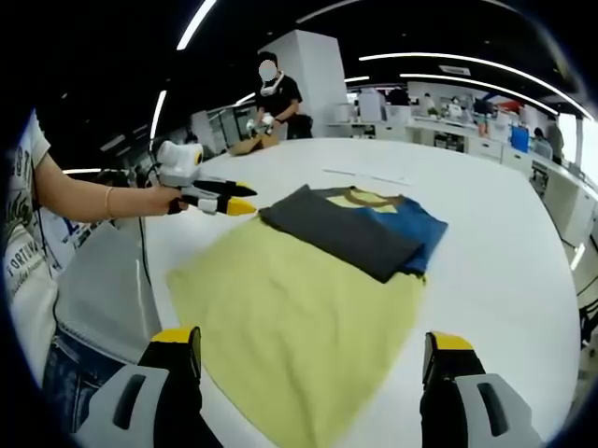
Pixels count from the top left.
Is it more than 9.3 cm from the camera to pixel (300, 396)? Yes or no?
yes
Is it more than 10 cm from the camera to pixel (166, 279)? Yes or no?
yes
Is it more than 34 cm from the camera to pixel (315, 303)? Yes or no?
no
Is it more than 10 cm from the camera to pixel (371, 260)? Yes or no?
yes
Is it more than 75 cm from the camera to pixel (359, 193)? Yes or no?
no
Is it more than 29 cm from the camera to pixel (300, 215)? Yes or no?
yes
